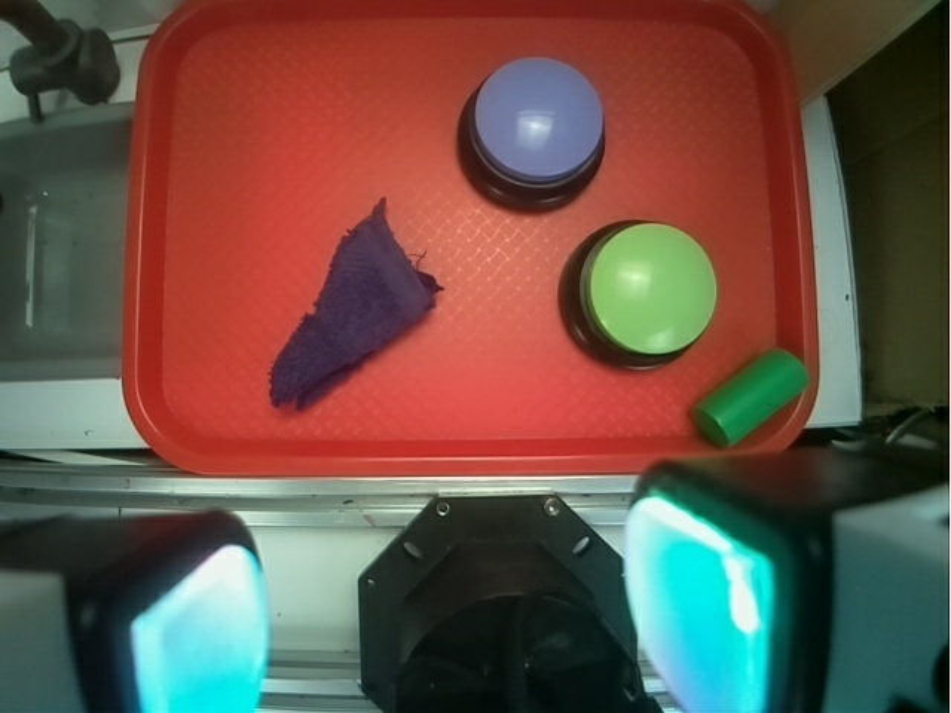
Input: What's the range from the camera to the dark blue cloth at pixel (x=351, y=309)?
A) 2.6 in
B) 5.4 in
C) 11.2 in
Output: C)
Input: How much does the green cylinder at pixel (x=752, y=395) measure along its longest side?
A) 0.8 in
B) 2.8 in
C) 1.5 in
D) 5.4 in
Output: B)
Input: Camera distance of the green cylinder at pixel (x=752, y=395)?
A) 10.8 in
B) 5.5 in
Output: A)
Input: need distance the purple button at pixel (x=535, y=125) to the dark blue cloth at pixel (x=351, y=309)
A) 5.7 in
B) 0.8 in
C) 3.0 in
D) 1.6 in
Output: A)
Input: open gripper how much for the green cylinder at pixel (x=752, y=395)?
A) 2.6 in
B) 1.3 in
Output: B)
